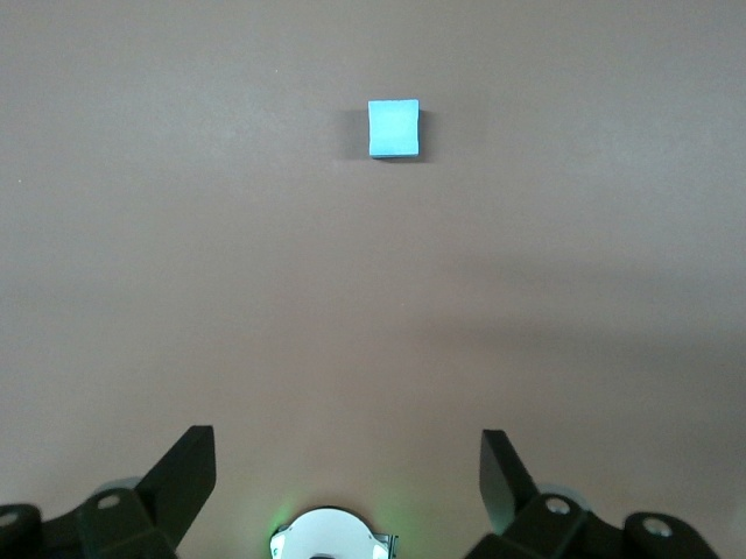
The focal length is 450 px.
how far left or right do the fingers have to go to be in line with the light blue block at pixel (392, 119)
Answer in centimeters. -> right by 2.8 centimeters
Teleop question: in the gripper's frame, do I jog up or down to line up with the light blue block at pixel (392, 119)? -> up
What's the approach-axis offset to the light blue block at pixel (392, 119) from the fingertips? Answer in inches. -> 15.1 inches
